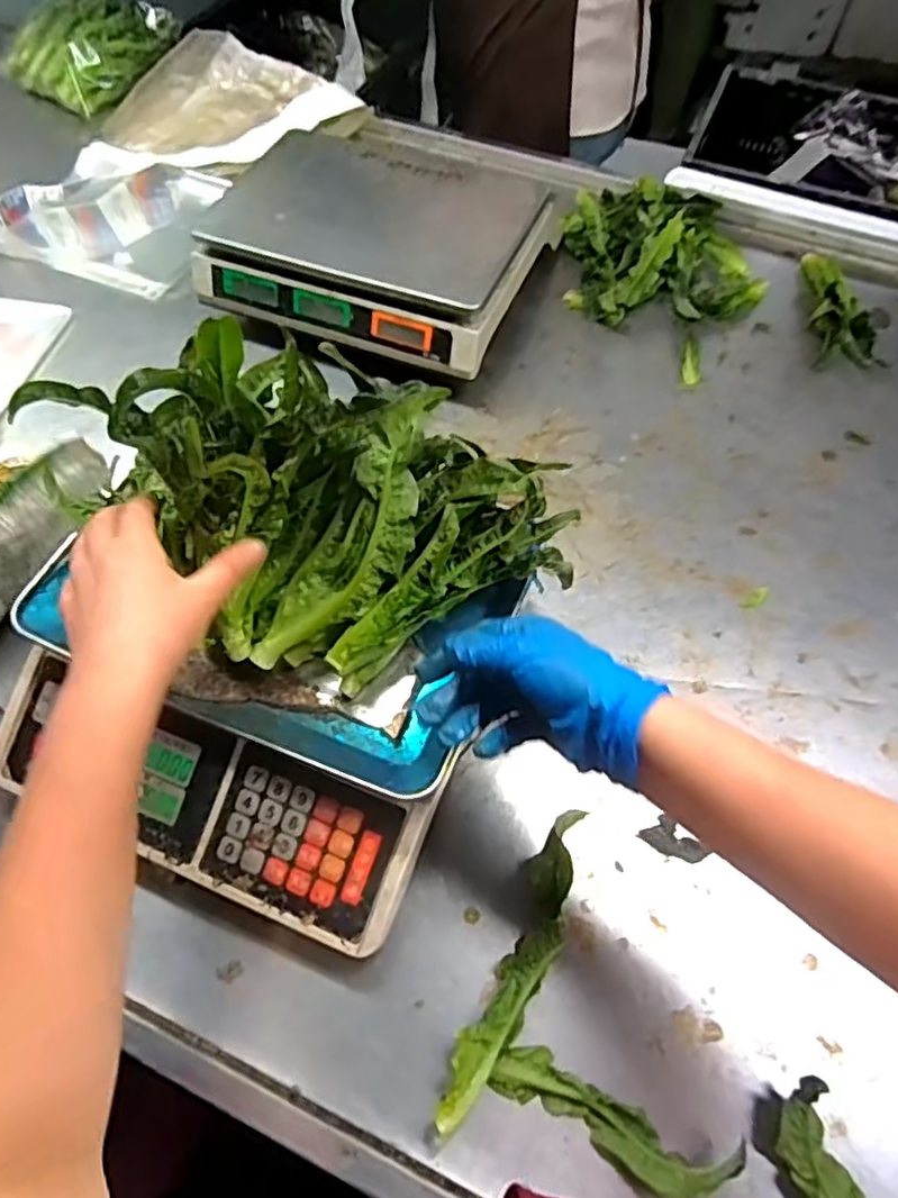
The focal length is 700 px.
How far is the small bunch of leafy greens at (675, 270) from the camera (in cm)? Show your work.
Edge pixels: (578, 195), (750, 313)
True span ~ 25.3 cm
Span in pixels = sqrt((750 - 578)**2 + (313 - 195)**2) = 209 px
Distance = focal length * true span / span in pixels = 700 * 25.3 / 209 = 84.7 cm
